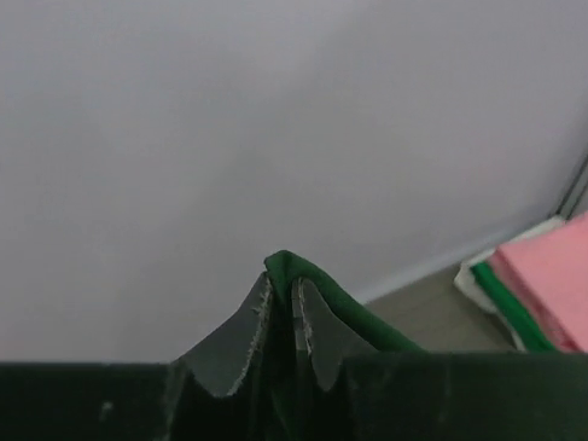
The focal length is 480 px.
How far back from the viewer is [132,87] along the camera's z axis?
38.0 cm

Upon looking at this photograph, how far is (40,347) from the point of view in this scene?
502 mm

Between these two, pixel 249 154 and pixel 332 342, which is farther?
pixel 249 154

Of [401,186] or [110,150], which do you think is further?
[401,186]

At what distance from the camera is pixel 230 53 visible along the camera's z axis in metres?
0.399

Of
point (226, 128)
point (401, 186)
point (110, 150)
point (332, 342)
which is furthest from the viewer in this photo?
point (401, 186)

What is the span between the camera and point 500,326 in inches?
28.00

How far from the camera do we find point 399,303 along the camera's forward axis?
758 millimetres

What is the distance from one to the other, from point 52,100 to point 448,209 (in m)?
0.544

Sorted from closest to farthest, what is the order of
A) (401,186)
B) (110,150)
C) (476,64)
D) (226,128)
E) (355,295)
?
(110,150) → (226,128) → (476,64) → (401,186) → (355,295)

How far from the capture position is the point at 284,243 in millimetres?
580

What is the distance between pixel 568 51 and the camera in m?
0.605

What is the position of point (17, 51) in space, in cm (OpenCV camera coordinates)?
(-19.1, -11.7, 32.6)

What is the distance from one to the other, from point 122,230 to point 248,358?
40.9 centimetres

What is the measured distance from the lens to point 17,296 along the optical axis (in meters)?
0.450

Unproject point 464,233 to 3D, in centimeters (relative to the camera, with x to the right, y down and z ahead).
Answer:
(27.7, 2.2, 76.8)

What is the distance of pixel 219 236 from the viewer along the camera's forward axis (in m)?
0.524

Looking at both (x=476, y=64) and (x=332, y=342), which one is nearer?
(x=332, y=342)

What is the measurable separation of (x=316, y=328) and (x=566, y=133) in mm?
771

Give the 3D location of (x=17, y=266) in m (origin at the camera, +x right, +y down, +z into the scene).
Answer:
(-0.254, 0.042, 0.431)

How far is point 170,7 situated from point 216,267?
290mm

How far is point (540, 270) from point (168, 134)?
1.811 ft

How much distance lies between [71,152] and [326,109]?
0.243 meters
